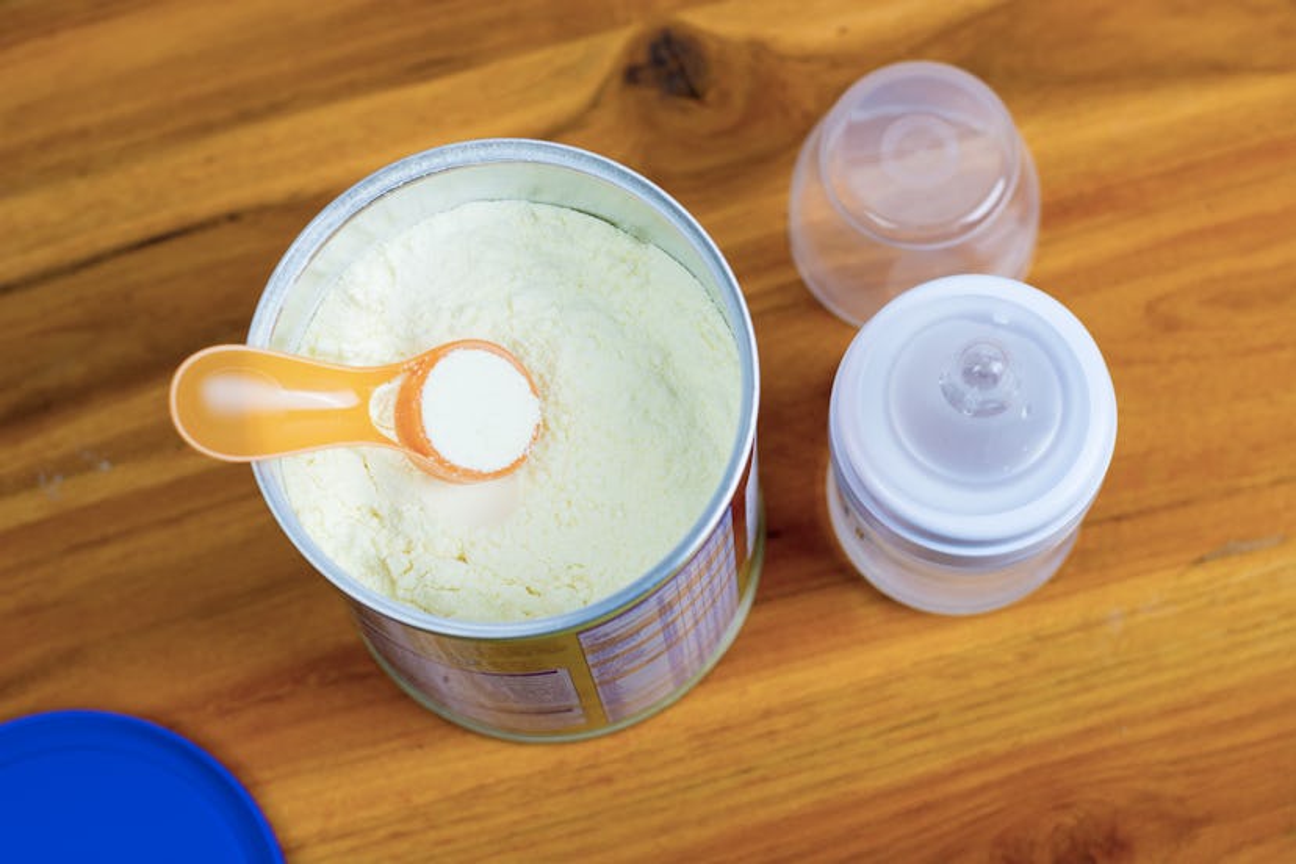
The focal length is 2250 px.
### Give me the direct distance from the formula can at (614, 628) to the can label at (589, 651).
0.4 inches

### Is the orange plastic scoop less than 38 inches away from where the picture was taken?
A. Yes
B. No
A. Yes

### Camera-to-can label range?
A. 55.8 inches
B. 10.1 inches
C. 17.8 inches
D. 31.5 inches
C. 17.8 inches

### How far away does the metal can rim sit from the point where this was shot?
A. 5.0 inches
B. 2.6 inches
C. 9.6 inches
D. 18.2 inches
D. 18.2 inches

### Please compute the straight-line distance between the metal can rim at (581, 166) and the orange plastic scoop at (340, 412).
A. 4.9 inches
B. 0.9 inches
C. 2.8 inches
D. 1.6 inches
C. 2.8 inches

